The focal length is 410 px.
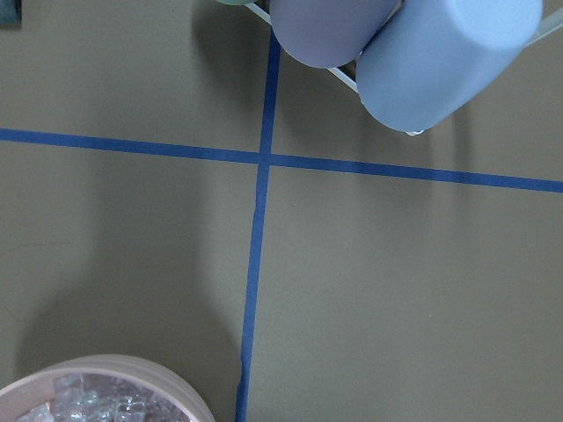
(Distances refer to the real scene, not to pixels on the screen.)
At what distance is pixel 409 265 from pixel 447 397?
0.13 m

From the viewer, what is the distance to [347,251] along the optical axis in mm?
366

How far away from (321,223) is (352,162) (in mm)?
61

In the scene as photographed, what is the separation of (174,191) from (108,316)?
126 millimetres

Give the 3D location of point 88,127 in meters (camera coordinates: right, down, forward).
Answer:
(-0.168, -0.071, 0.351)

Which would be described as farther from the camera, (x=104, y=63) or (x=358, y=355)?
(x=358, y=355)

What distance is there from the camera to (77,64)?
1.140ft

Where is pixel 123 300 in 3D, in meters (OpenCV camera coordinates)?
(-0.141, 0.081, 0.362)

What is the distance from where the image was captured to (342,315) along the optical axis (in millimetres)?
369

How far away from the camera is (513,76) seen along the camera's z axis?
0.36 metres

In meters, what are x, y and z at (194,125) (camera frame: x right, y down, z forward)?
(-0.076, -0.074, 0.354)

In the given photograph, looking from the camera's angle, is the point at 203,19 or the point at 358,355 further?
the point at 358,355

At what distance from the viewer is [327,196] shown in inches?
14.25

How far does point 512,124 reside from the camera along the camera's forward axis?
1.190 feet

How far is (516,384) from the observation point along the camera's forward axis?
14.90 inches

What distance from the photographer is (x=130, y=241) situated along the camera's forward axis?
35.9 centimetres

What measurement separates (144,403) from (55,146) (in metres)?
0.23

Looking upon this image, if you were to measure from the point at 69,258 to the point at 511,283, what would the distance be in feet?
1.30

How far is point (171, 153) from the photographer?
0.35 metres

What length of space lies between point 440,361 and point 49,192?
1.253ft
